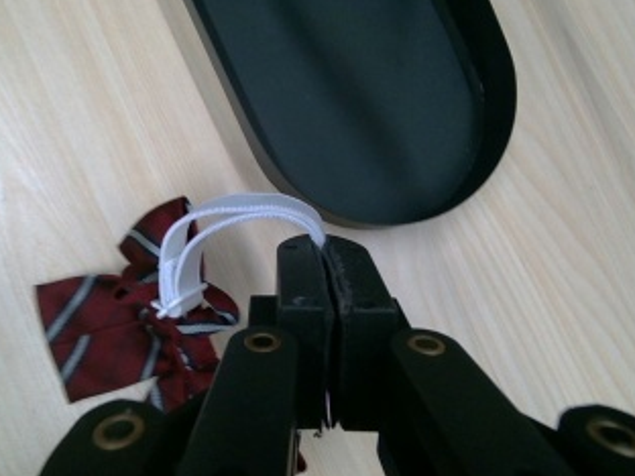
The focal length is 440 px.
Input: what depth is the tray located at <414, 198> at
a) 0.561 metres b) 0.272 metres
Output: b
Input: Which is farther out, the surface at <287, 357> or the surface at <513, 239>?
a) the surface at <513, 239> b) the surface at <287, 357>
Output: a
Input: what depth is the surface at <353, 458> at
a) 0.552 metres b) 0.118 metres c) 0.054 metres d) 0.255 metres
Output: d
